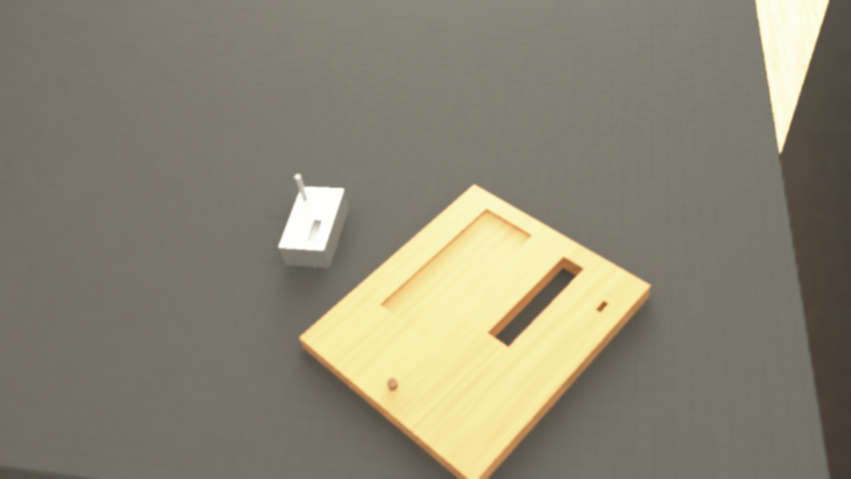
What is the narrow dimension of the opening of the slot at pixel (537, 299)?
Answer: 2.2 centimetres.
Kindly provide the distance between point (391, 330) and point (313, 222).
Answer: 14.0 centimetres.
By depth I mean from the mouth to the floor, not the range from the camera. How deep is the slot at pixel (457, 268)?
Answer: 0.5 centimetres.
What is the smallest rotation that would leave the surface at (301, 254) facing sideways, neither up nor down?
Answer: 2°.
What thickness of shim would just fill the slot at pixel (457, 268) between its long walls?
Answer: 5.3 centimetres.
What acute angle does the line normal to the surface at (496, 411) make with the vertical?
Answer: 0°.
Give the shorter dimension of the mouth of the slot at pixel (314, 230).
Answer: 0.9 centimetres.
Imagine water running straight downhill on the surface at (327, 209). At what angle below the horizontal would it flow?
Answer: 1°.
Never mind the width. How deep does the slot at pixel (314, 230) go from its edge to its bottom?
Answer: 0.6 centimetres.
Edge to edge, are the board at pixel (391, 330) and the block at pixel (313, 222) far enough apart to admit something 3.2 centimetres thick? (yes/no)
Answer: Yes.
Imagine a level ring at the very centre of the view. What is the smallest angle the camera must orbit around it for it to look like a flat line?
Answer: 49°.
